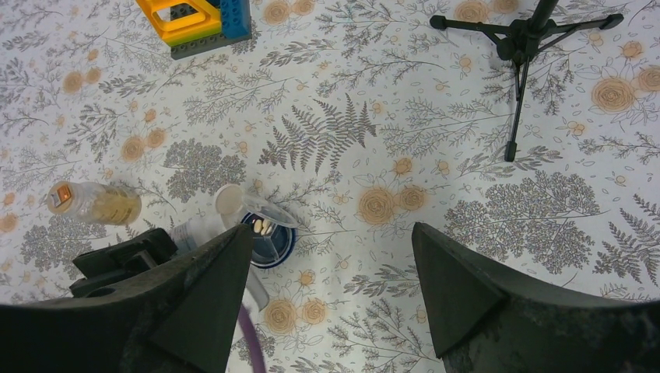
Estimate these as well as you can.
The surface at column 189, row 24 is four centimetres above the table.
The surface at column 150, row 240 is eighteen centimetres above the table.
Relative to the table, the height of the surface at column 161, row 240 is eighteen centimetres.
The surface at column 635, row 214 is zero centimetres above the table.
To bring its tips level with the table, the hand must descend twenty-five centimetres.
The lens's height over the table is thirty-nine centimetres.
